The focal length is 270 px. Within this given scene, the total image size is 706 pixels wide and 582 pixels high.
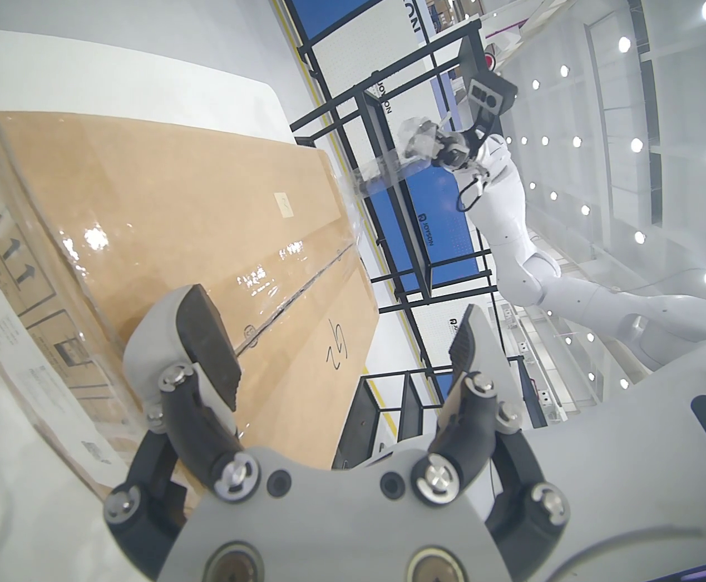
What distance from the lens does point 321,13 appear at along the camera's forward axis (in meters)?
2.261

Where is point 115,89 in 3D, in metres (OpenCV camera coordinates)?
(-0.249, -0.215, 0.248)

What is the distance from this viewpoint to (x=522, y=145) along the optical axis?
4652mm

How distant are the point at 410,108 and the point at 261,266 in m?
2.866

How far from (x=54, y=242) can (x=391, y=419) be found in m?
2.461

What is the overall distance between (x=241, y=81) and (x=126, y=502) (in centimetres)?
62.6

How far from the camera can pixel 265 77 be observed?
1.788 m

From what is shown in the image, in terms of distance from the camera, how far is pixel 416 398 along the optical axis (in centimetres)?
176.2

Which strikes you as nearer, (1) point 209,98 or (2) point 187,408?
(2) point 187,408

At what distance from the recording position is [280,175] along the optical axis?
21.8cm

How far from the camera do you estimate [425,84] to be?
2.328 meters

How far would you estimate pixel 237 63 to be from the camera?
152.9 cm

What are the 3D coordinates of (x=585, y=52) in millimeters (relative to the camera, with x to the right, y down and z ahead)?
(3188, -3256, 3433)

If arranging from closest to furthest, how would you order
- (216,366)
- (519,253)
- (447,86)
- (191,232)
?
(216,366)
(191,232)
(519,253)
(447,86)

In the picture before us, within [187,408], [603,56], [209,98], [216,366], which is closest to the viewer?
[187,408]

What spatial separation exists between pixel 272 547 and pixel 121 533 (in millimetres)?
42

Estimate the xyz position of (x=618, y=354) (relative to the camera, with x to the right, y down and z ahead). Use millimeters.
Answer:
(3728, 892, 3687)

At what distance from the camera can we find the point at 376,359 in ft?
7.799

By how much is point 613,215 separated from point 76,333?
215.20 inches

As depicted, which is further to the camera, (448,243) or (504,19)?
(504,19)

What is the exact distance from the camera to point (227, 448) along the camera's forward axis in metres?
0.062

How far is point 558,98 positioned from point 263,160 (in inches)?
226.54

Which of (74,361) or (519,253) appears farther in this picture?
(519,253)
